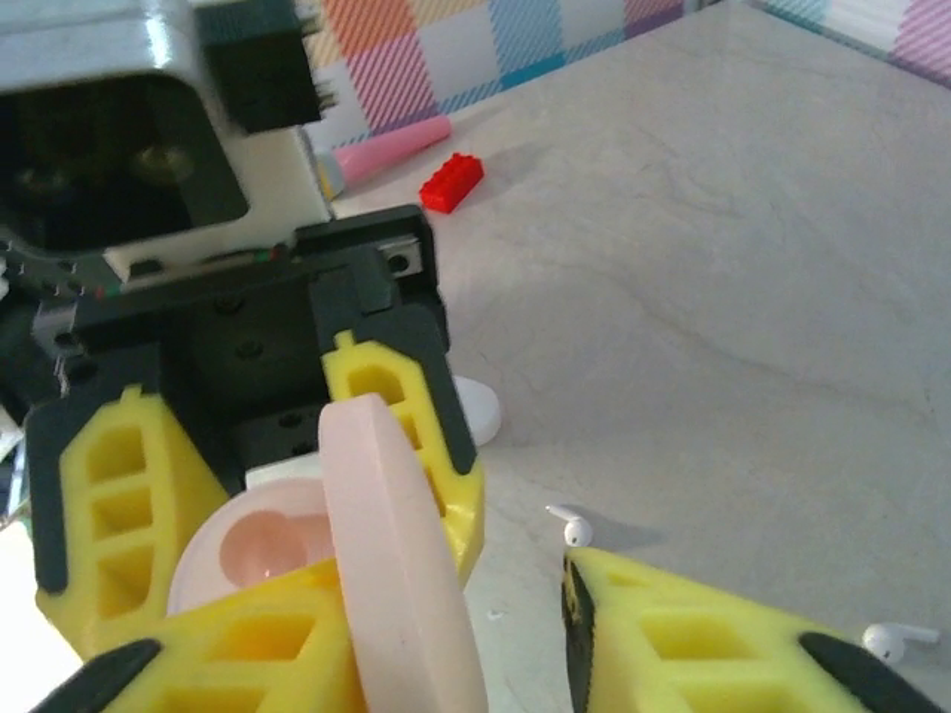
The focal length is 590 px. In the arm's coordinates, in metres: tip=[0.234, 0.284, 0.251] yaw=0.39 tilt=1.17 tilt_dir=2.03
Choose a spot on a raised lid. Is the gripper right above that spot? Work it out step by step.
Raised lid: at (394, 565)
Going straight down, the gripper lands at: (477, 578)
Offset right in the picture ≈ -0.005 m
Offset up in the picture ≈ -0.008 m (measured in the arm's xy plane; from this camera angle, the point appears above the landing spot)
Picture right, in the arm's axes = (cos(yaw), sin(yaw)) = (cos(0.39), sin(0.39)) = (0.925, 0.380)
Picture up, in the arm's axes = (-sin(yaw), cos(yaw)) = (-0.380, 0.925)
Move = offset right * picture right + offset up * picture up = -0.005 * (0.925, 0.380) + (-0.008) * (-0.380, 0.925) = (-0.002, -0.009) m
Target = tip + move = (0.234, 0.284) + (-0.002, -0.009) = (0.232, 0.275) m
Distance to move = sqrt((-0.002)^2 + (-0.009)^2) = 0.009 m
Lined up (within 0.02 m)? 0.009 < 0.02, so yes
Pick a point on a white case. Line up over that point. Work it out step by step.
White case: at (479, 409)
Going straight down, the gripper lands at: (477, 578)
Offset right in the picture ≈ -0.033 m
Offset up in the picture ≈ 0.183 m
Picture right, in the arm's axes = (cos(yaw), sin(yaw)) = (cos(0.39), sin(0.39)) = (0.925, 0.380)
Picture up, in the arm's axes = (-sin(yaw), cos(yaw)) = (-0.380, 0.925)
Move = offset right * picture right + offset up * picture up = -0.033 * (0.925, 0.380) + 0.183 * (-0.380, 0.925) = (-0.100, 0.157) m
Target = tip + move = (0.234, 0.284) + (-0.100, 0.157) = (0.134, 0.441) m
Distance to move = sqrt((-0.100)^2 + 0.157^2) = 0.186 m
Lined up to begin with (within 0.02 m)? 0.186 >= 0.02, so no
